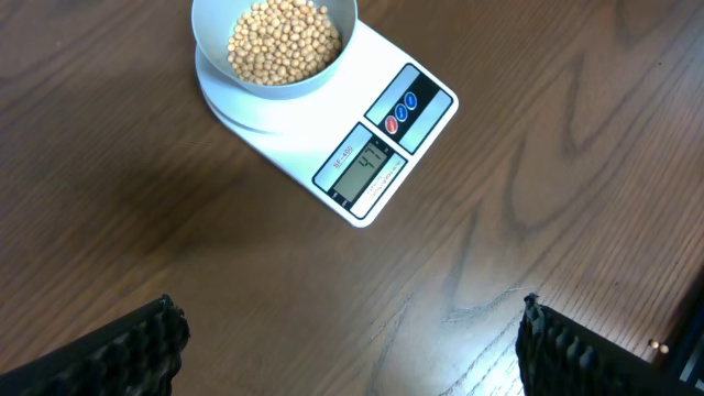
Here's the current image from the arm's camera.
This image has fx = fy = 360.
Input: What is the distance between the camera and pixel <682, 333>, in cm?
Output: 30.5 cm
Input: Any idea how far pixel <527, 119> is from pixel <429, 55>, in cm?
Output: 11.3 cm
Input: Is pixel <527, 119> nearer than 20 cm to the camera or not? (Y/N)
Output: N
